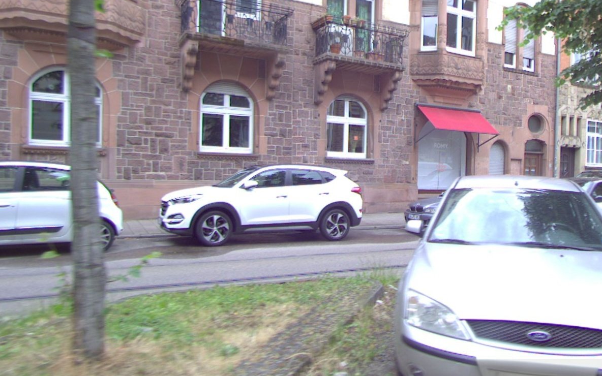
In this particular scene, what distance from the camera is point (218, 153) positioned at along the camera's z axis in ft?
48.1

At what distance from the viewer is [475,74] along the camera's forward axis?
17.3m

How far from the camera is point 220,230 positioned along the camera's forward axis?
405 inches

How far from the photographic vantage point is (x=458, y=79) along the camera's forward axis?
1724 centimetres

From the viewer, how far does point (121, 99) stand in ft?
44.4

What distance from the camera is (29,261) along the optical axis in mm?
8412

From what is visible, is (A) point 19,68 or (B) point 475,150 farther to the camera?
(B) point 475,150

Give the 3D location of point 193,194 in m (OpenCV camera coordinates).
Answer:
(-2.06, 0.12, 10.14)

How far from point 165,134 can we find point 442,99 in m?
9.61

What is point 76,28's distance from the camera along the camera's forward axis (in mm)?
3101

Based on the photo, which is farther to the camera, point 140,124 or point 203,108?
point 203,108

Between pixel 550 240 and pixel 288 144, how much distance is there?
12284 millimetres

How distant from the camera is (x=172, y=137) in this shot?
1416 centimetres

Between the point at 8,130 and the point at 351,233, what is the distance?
27.4 feet

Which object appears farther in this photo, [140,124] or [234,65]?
[234,65]

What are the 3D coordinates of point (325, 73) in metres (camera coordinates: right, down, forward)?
(0.78, -3.30, 15.09)

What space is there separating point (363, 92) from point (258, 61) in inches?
144

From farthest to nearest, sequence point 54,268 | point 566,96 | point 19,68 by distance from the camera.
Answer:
point 566,96
point 19,68
point 54,268

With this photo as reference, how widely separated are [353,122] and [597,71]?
14167 millimetres

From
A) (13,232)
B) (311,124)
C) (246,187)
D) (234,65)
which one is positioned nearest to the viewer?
(13,232)

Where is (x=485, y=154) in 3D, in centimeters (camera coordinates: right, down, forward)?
(719, -126, 1873)

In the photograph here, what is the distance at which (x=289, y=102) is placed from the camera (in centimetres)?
1544

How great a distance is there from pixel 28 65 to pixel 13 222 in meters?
5.52
